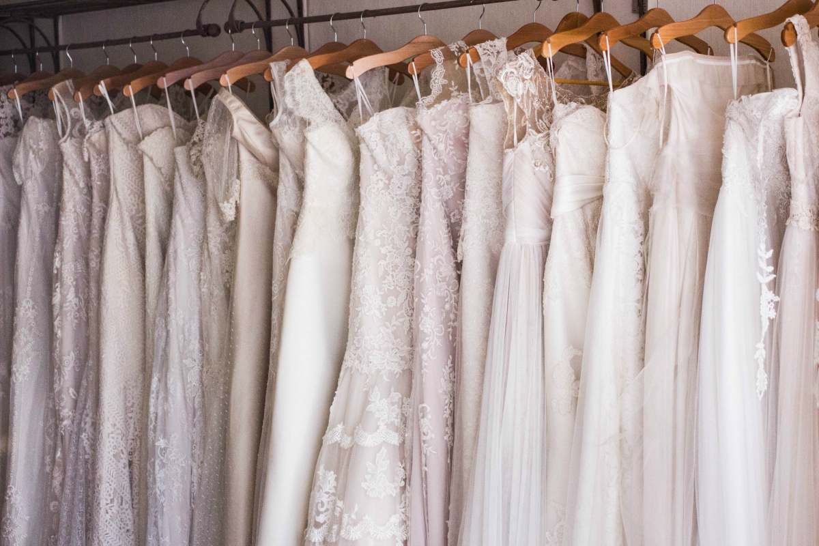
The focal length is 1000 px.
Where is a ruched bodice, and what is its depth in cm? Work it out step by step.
Position in the image: (697, 123)
Edge pixels: (677, 205), (715, 58)
Span in pixels = √((715 − 677)² + (205 − 58)²) = 152 px
True span ≈ 34.0 cm
Depth = focal length × true span ÷ span in pixels = 1000 × 34.0 ÷ 152 = 223.7 cm
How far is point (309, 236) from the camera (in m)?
2.523
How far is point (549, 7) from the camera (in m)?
2.939
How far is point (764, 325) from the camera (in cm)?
207.3
